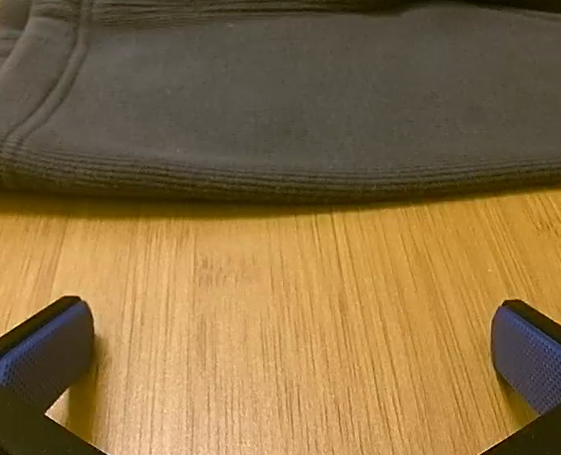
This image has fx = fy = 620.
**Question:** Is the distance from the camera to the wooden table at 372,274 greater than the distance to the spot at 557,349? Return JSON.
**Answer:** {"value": true}

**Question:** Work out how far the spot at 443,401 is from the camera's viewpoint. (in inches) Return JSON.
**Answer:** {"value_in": 5.5}

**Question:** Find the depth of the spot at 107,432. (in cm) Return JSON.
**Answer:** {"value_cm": 13.5}

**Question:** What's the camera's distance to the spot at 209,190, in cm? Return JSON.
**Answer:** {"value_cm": 18.2}

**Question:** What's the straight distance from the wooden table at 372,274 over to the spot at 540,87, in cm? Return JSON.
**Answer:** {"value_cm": 11.5}

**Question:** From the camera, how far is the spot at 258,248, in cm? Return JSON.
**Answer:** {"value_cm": 17.6}

